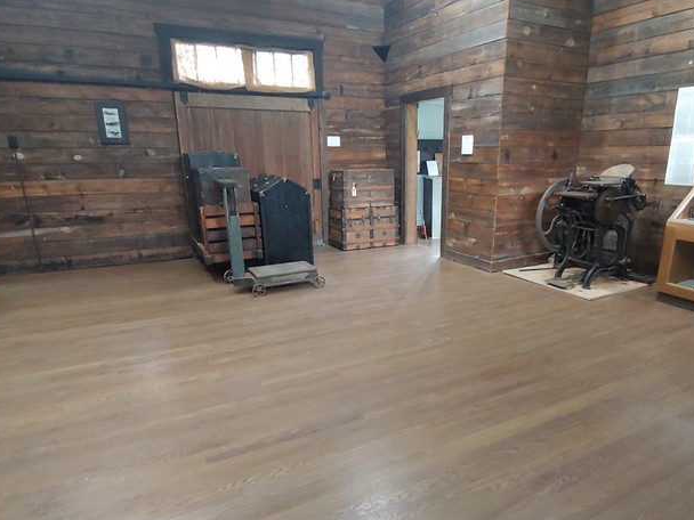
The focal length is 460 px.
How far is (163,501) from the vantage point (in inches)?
66.6

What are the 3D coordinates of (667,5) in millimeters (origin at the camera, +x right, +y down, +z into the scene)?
(2810, -2232, 3967)

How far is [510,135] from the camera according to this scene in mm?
4482

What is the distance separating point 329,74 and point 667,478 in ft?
18.7

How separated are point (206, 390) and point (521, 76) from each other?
3.92m

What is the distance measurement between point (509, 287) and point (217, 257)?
2.75 metres

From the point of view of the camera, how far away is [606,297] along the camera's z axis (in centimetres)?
377

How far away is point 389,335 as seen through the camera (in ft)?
10.2

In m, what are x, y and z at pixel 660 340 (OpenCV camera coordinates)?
(2.07, 0.53, 2.86)

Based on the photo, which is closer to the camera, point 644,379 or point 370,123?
point 644,379

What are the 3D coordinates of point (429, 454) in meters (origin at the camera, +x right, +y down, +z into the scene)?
(0.35, 0.81, 1.86)

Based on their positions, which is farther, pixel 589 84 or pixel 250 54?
pixel 250 54

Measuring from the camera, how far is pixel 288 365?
2.73m

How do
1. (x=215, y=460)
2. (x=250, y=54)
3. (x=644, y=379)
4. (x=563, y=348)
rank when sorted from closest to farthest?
(x=215, y=460) → (x=644, y=379) → (x=563, y=348) → (x=250, y=54)

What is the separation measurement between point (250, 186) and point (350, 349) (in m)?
2.46

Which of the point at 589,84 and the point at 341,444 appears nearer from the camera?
the point at 341,444

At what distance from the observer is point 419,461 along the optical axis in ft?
5.97

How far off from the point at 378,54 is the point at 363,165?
1443 millimetres

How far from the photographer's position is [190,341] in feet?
10.3

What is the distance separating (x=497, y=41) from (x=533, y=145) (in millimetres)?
1037

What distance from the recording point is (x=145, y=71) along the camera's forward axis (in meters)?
5.28

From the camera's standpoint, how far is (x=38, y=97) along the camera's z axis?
4.97 meters

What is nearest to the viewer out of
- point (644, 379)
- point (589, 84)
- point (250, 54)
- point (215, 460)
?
point (215, 460)
